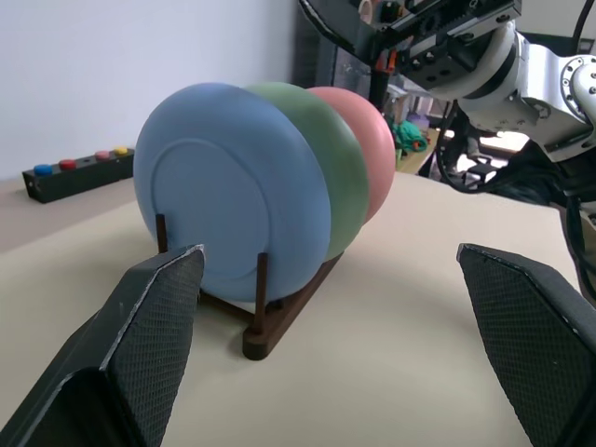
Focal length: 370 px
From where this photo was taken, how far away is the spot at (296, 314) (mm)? around 336 mm
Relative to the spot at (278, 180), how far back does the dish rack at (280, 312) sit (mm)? around 71 mm
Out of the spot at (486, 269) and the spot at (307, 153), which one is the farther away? the spot at (307, 153)
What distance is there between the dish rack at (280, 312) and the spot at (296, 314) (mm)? around 24 mm
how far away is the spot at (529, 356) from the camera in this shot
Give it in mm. around 71 mm
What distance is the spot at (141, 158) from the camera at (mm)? around 292 mm
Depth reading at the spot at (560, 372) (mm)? around 63 mm
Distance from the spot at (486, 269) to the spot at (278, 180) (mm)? around 174 mm
